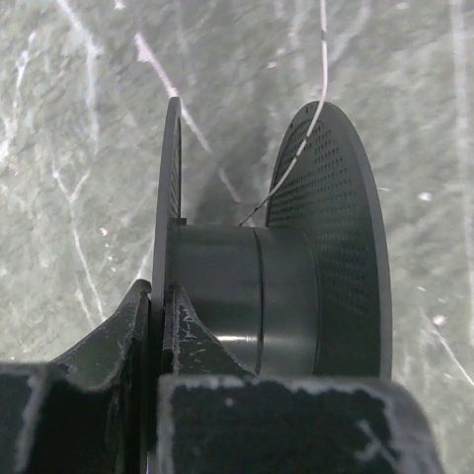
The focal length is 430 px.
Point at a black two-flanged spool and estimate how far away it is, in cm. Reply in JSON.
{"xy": [284, 281], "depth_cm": 17.7}
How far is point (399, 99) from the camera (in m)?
0.297
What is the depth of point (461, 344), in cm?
32.2
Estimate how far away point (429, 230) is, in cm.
31.0
